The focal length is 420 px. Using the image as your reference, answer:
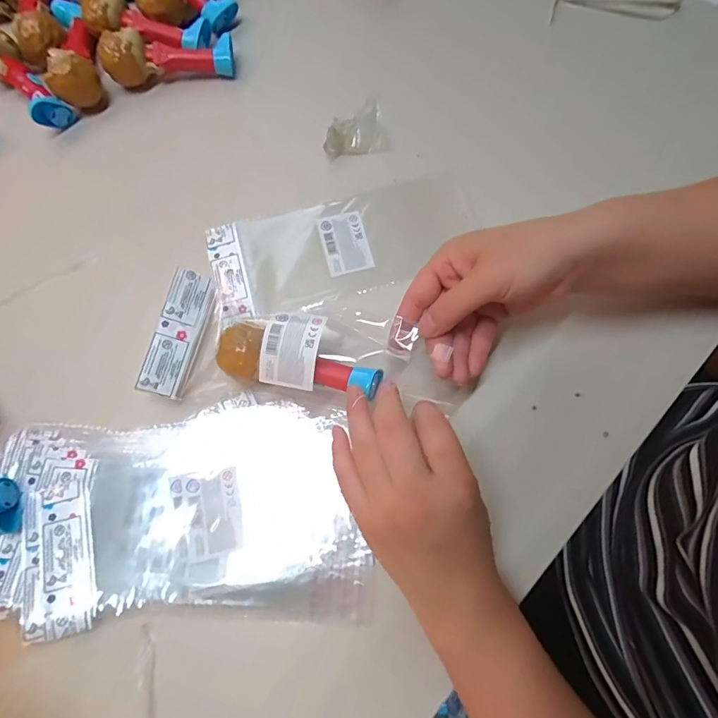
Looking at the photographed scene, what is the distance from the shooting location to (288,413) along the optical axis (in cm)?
32.6

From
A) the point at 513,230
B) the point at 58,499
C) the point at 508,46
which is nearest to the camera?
the point at 513,230

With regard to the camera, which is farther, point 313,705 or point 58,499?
point 58,499

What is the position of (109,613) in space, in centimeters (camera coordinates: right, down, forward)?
(-16.8, 17.2, 28.6)

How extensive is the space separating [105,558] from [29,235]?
33.5cm

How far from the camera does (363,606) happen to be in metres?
0.287

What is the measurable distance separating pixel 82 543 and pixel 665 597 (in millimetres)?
404

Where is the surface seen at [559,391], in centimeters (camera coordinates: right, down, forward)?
(15.9, 2.5, 33.6)

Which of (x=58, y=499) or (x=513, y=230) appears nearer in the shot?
(x=513, y=230)

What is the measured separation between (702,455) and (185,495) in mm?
355

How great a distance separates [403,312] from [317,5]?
44.2 cm

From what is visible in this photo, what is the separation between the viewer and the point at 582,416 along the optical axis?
1.083ft

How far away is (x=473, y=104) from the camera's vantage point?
643 millimetres

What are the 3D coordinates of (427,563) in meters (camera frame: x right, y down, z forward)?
(0.037, 0.112, 0.233)

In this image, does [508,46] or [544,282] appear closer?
[544,282]

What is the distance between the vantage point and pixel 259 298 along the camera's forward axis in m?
0.362

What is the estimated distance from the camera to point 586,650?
14.41 inches

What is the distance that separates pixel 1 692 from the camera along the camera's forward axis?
27.4 centimetres

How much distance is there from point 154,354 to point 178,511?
11.7 cm

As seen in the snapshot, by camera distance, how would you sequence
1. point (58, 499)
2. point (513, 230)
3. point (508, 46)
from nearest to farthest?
point (513, 230) < point (58, 499) < point (508, 46)

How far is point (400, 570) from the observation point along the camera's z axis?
24.4 centimetres

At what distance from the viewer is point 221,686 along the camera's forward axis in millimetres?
281

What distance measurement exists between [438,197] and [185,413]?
0.953 feet
